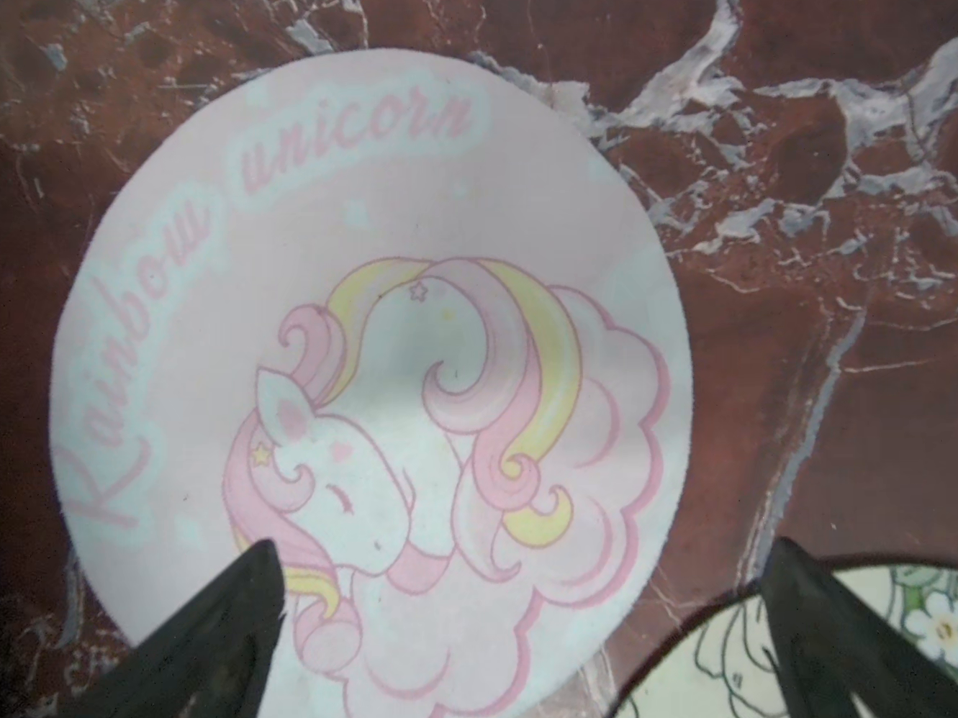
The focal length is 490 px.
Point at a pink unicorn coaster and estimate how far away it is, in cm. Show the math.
Position in the image: (370, 361)
Endpoints: (52, 388), (690, 388)
Size in the image = 690 - 52 = 638 px
True size ~ 18.2 cm
Distance from the camera = focal length * true size / size in the image = 490 * 18.2 / 638 = 14.0 cm
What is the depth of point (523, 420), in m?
0.135
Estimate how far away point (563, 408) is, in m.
0.134
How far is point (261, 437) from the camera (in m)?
0.137
